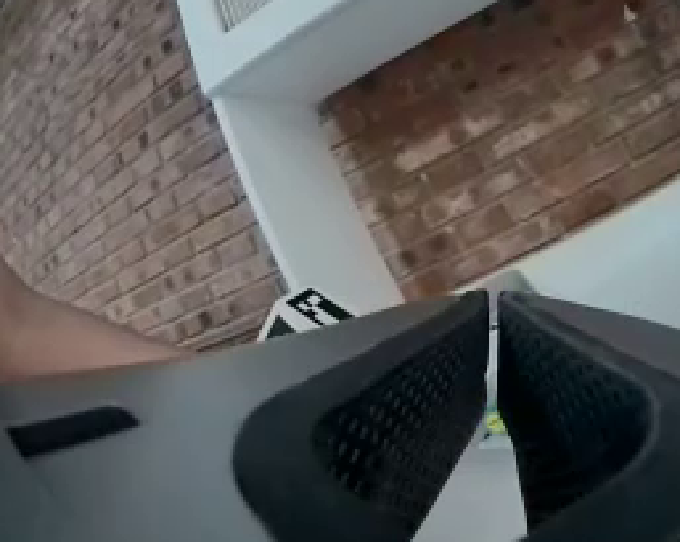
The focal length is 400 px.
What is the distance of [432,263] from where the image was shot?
80.7cm

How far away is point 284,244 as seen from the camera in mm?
574

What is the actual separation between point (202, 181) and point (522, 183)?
74.5 centimetres

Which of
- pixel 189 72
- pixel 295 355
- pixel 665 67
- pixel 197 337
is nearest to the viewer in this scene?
pixel 295 355

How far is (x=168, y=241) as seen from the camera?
111.8cm

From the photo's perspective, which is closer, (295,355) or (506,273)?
(295,355)

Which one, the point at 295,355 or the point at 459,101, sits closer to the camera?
the point at 295,355

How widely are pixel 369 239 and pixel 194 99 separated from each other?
0.573 metres

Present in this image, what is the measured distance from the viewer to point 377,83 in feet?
2.426

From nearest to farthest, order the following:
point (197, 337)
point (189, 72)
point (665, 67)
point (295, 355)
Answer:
point (295, 355) → point (665, 67) → point (189, 72) → point (197, 337)

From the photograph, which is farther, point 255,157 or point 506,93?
point 506,93

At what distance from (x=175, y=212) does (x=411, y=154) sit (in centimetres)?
64.4

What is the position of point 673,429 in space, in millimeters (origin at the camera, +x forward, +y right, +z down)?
(47, 43, 27)

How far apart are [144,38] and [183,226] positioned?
50.9 centimetres

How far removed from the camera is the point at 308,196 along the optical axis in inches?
25.68

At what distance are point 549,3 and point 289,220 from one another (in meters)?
0.592

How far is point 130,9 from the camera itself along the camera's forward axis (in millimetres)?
1006

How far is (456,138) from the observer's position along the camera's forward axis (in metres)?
0.705

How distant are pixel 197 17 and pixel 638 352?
2.083 feet

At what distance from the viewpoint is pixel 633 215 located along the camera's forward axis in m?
0.530

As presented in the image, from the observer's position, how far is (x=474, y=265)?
2.527ft

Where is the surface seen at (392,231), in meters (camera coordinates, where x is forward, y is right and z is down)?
(0.822, 0.102, -0.076)

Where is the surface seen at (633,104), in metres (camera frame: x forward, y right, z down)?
(0.537, 0.512, -0.265)
